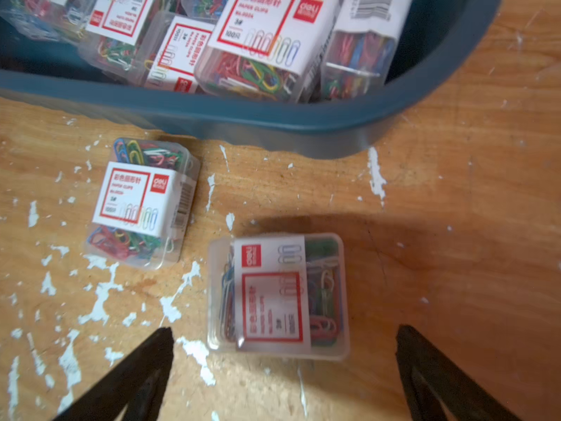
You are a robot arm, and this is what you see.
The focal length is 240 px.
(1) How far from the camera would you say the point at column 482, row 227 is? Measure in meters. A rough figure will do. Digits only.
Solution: 0.12
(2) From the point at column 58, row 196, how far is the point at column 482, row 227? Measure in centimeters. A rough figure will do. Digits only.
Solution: 29
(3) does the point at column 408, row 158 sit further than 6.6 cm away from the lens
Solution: yes
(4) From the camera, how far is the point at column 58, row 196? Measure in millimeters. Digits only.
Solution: 189
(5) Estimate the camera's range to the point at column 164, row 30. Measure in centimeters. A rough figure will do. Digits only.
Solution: 15
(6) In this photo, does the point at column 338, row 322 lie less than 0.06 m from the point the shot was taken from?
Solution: no
